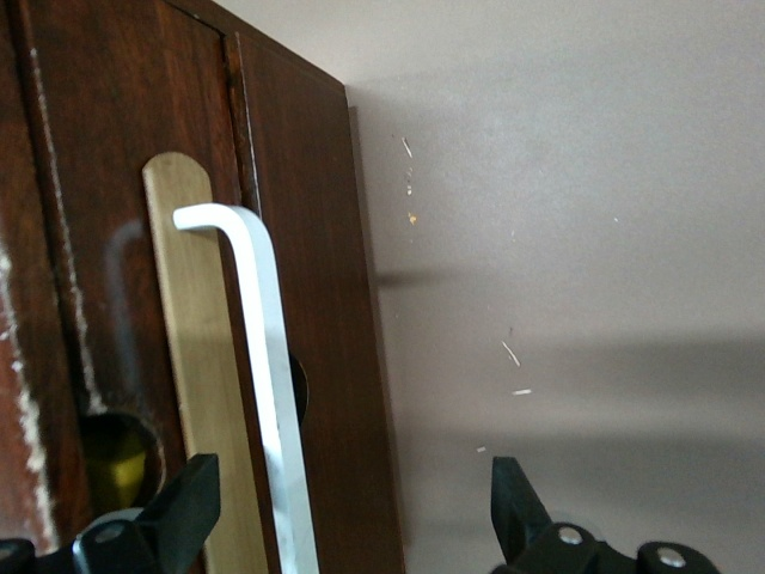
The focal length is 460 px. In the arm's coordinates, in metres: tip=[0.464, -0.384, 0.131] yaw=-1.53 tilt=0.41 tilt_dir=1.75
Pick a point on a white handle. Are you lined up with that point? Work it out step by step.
White handle: at (240, 224)
Going straight down, the gripper lands at: (458, 360)
Offset right in the picture ≈ -0.035 m
Offset up in the picture ≈ 0.085 m
Picture right, in the arm's axes = (cos(yaw), sin(yaw)) = (cos(-1.53), sin(-1.53)) = (0.041, -0.999)
Picture up, in the arm's axes = (-sin(yaw), cos(yaw)) = (0.999, 0.041)
Move = offset right × picture right + offset up × picture up = -0.035 × (0.041, -0.999) + 0.085 × (0.999, 0.041) = (0.083, 0.038) m
Goal = tip + move = (0.464, -0.384) + (0.083, 0.038) = (0.547, -0.346) m
Distance to move = √(0.083² + 0.038²) = 0.091 m
Lined up (within 0.02 m)? 0.091 ≥ 0.02, so no
